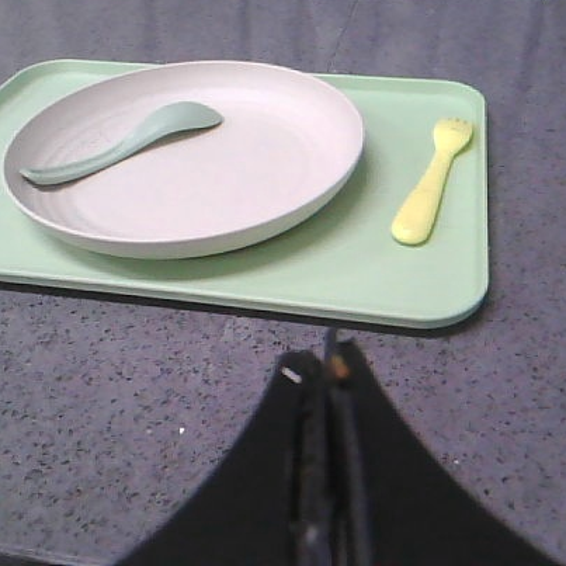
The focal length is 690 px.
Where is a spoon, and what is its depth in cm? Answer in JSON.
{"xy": [177, 117], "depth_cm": 48.8}
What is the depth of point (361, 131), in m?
0.434
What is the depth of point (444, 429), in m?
0.294
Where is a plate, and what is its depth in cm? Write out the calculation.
Pixel: (218, 190)
Edges: (3, 176), (362, 144)
Apparent size = sqrt((362 - 3)^2 + (176 - 144)^2) = 360 px
Actual size ≈ 21.6 cm
Depth = focal length * actual size / apparent size = 690 * 21.6 / 360 = 41.4 cm
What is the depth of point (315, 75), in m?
0.555
